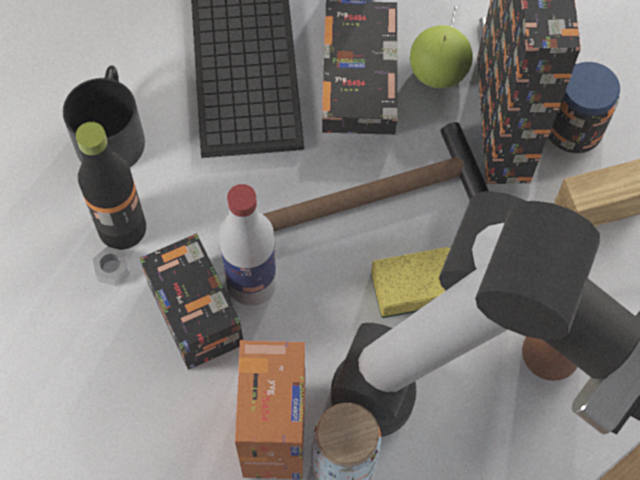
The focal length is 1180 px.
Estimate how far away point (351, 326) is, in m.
1.392
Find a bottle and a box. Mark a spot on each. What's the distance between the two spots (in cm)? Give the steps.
Bottle: pixel (109, 190), depth ≈ 129.7 cm
Box: pixel (523, 81), depth ≈ 125.2 cm
Difference in the image plane ≈ 46.2 cm
Depth difference = 129.7 - 125.2 = 4.5 cm
Straight-line distance = √(difference in the image plane² + depth difference²) = √(46.2² + 4.5²) = 46.4 cm
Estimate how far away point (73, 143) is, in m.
1.437
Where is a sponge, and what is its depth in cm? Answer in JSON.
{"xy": [407, 281], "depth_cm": 137.7}
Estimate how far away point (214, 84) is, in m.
1.508
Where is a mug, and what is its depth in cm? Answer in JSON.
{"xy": [108, 112], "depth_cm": 150.1}
